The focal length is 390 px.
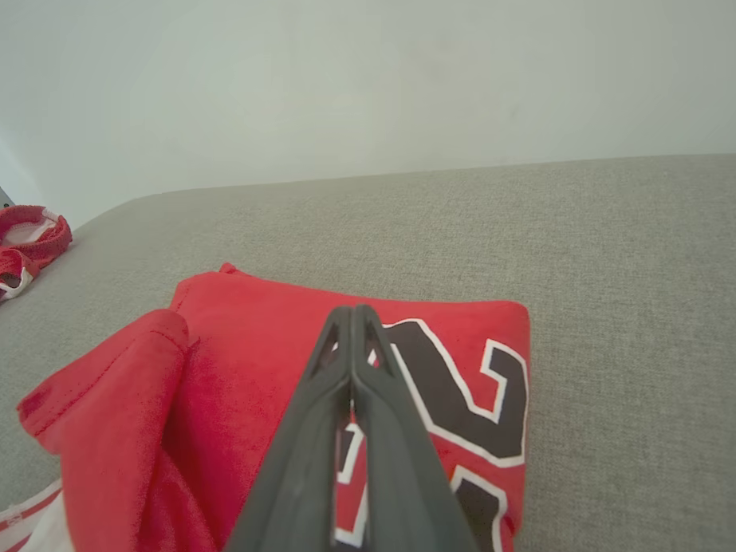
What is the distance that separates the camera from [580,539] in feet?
0.380

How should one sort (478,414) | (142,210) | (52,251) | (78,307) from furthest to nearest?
(142,210)
(52,251)
(78,307)
(478,414)

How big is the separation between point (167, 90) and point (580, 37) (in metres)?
0.593

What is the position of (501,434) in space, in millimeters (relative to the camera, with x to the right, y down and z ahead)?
(43, 51, 121)

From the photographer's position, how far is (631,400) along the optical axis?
144 mm

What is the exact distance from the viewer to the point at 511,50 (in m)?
0.435

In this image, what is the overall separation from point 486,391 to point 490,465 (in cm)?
2.4

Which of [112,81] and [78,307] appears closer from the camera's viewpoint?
[78,307]

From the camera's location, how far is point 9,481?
7.92 inches

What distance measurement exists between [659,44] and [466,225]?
30.5 cm

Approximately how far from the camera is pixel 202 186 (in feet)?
2.434

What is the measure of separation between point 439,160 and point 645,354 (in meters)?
0.422

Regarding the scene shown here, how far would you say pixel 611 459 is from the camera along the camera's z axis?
131 millimetres

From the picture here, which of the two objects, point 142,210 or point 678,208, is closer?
point 678,208

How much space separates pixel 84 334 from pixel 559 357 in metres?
0.318

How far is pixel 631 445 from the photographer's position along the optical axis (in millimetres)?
132

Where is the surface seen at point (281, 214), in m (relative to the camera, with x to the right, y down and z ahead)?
(-0.080, -0.057, 0.366)

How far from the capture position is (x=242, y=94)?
597mm

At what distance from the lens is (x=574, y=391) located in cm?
15.3

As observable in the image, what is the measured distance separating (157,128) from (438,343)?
2.440 ft

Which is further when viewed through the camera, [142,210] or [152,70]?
[152,70]

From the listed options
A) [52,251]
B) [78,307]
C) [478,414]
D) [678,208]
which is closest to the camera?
[478,414]

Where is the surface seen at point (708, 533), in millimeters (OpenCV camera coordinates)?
(103, 77, 108)
